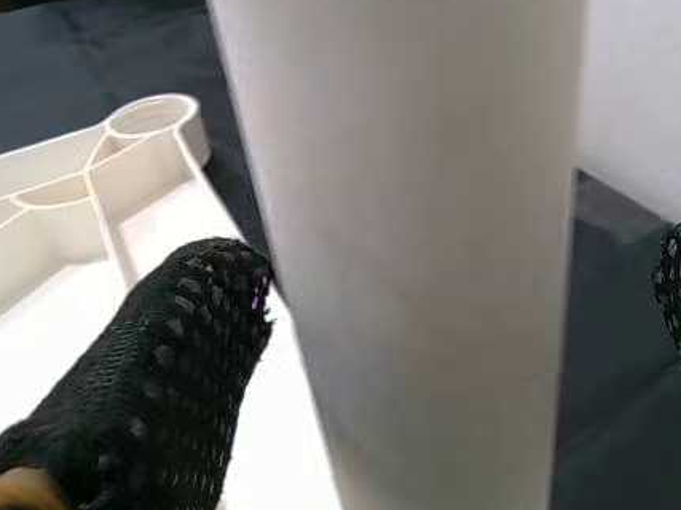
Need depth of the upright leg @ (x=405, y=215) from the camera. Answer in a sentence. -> The z-distance from the camera to the upright leg @ (x=405, y=215) is 6.4 cm.
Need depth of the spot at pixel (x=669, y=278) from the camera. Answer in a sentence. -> The z-distance from the camera to the spot at pixel (x=669, y=278) is 9.1 cm.
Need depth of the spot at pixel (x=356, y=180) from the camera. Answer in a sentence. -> The z-distance from the camera to the spot at pixel (x=356, y=180) is 6.2 cm.
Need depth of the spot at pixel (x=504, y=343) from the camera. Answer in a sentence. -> The z-distance from the camera to the spot at pixel (x=504, y=343) is 7.3 cm.
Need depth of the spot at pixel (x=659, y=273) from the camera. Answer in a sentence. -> The z-distance from the camera to the spot at pixel (x=659, y=273) is 9.5 cm.
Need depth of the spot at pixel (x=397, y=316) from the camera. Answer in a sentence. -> The z-distance from the camera to the spot at pixel (x=397, y=316) is 7.0 cm.
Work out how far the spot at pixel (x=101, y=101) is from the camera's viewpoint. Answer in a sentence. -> Seen from the camera, the spot at pixel (x=101, y=101) lies at a depth of 51.8 cm.
